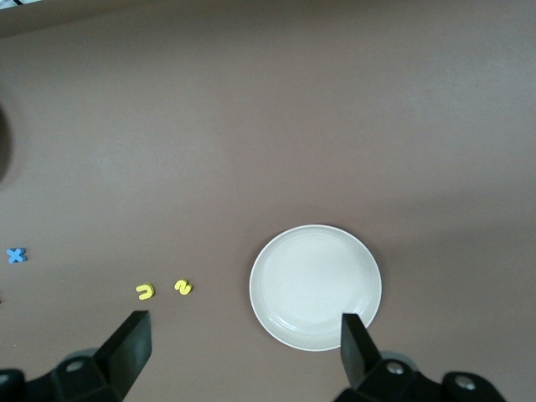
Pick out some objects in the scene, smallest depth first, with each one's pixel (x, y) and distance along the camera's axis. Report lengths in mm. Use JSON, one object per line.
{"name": "white plate", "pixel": [302, 282], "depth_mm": 507}
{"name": "blue letter x", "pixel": [16, 255], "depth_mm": 531}

